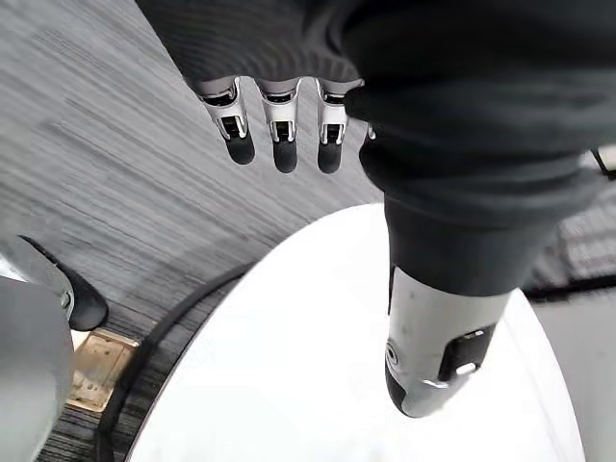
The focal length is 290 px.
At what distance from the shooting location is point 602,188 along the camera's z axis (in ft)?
0.178

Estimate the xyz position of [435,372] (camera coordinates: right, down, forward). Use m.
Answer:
(0.032, 0.036, 0.078)

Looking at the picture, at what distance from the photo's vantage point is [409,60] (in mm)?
46

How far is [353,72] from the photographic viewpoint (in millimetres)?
86

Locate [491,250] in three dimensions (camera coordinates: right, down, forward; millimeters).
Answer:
(33, 2, 55)

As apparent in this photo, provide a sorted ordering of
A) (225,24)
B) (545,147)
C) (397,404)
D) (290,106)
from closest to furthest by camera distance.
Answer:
(545,147), (225,24), (397,404), (290,106)

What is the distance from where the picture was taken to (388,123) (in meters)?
0.053

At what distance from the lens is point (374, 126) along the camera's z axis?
0.059m

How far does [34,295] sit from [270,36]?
0.816 feet

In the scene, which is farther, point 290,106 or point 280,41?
point 290,106

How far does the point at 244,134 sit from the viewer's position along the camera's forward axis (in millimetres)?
168

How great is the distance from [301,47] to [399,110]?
3.7 centimetres

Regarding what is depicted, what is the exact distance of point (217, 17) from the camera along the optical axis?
0.066 m

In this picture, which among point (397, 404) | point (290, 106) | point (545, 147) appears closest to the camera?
point (545, 147)

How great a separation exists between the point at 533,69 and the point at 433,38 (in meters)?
0.014

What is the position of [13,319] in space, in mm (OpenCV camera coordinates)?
(-185, 49, 175)

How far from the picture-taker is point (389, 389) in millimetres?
91

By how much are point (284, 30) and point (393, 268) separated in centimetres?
6.1

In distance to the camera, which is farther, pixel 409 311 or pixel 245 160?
pixel 245 160

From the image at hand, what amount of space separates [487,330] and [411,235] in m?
0.032

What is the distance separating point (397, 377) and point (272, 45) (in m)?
0.096

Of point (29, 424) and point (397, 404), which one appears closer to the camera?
point (397, 404)

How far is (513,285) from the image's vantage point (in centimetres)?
6.2
